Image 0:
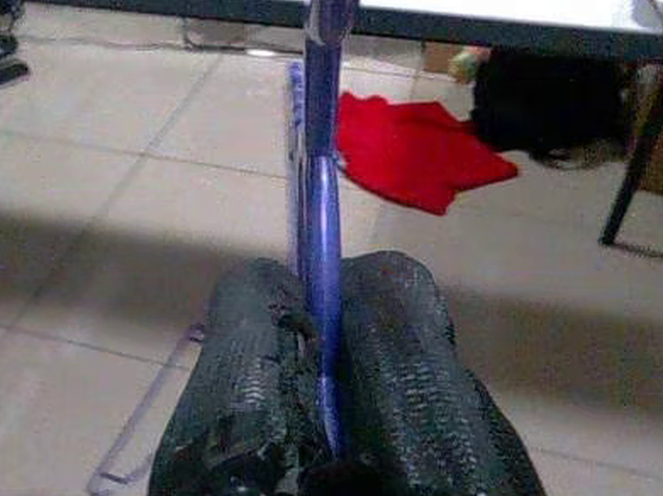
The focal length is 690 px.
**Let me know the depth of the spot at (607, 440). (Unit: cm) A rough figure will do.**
about 103 centimeters

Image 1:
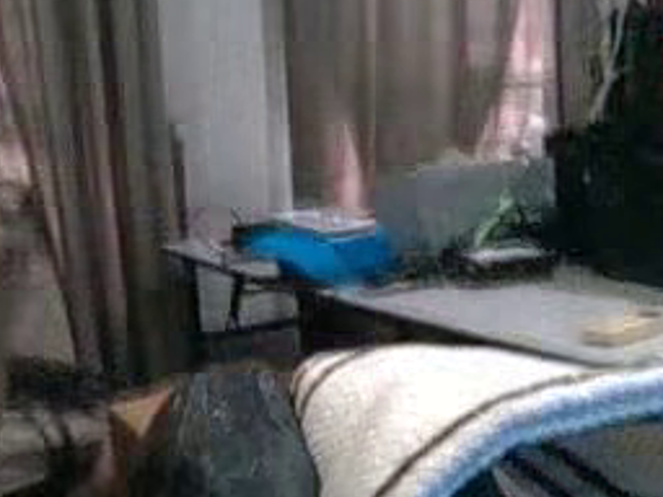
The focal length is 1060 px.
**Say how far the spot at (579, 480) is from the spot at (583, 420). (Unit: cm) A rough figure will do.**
about 2 centimeters

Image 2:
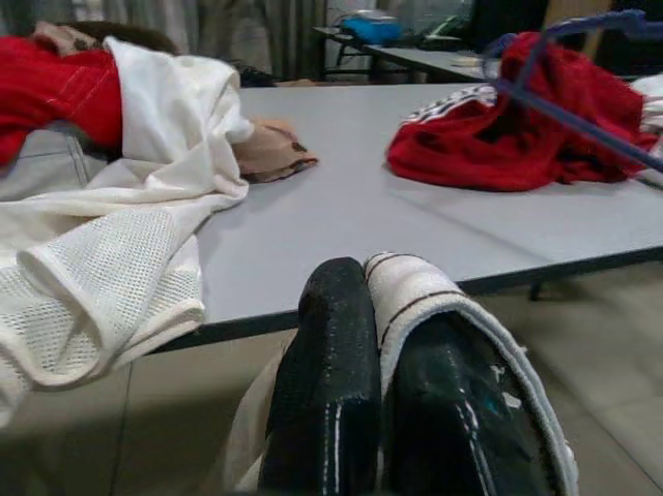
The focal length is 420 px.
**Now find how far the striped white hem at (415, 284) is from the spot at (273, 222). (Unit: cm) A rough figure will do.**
about 29 centimeters

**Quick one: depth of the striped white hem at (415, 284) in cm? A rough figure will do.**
about 7 centimeters

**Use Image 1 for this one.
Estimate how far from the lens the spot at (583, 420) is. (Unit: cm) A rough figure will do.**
about 7 centimeters

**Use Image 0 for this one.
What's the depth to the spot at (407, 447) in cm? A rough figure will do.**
about 6 centimeters

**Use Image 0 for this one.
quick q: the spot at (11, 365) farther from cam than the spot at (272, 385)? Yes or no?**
yes

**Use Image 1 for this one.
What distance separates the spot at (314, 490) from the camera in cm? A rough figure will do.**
about 7 centimeters

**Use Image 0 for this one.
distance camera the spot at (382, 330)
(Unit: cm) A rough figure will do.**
about 7 centimeters

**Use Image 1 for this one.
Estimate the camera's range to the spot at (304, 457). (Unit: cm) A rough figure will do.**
about 8 centimeters

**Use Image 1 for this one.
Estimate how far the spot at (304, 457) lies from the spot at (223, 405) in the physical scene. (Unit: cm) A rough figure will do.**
about 1 centimeter

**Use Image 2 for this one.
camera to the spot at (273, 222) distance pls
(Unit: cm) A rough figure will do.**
about 35 centimeters

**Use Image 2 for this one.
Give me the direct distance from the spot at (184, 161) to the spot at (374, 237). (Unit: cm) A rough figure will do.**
about 16 centimeters

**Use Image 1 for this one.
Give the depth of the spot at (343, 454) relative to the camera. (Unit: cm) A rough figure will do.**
about 7 centimeters

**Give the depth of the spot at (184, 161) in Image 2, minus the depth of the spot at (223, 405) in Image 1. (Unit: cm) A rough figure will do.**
25 centimeters

